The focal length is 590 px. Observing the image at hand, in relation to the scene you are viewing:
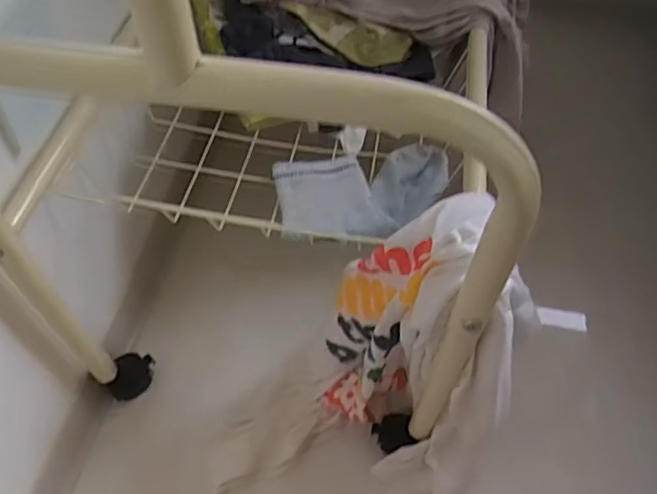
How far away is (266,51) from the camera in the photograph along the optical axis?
0.579 metres

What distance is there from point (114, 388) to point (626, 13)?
125.1 cm

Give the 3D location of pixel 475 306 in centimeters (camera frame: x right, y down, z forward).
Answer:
(9.0, 3.6, 35.9)

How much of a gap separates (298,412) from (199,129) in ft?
0.986

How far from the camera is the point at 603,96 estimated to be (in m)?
1.318

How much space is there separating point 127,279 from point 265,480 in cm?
26.9

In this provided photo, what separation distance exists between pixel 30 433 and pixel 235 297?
27.7 cm

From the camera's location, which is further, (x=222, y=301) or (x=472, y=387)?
(x=222, y=301)

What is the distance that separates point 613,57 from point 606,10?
0.116m

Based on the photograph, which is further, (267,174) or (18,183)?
(267,174)

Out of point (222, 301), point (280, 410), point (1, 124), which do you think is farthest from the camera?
point (222, 301)

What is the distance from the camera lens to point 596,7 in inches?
52.98

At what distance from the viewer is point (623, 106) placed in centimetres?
125.8

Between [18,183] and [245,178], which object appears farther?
[245,178]

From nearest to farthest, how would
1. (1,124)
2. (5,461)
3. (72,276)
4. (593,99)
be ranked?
(1,124) → (5,461) → (72,276) → (593,99)

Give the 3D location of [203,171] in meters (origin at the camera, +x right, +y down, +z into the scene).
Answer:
(-0.113, -0.068, 0.534)

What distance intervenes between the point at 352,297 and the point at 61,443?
315mm

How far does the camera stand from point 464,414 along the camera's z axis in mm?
464

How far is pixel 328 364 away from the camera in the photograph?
24.44 inches

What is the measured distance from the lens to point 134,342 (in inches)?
26.45

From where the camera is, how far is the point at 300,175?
20.41 inches

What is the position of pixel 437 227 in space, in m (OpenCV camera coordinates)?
(0.074, -0.013, 0.398)

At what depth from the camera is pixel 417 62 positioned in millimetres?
606
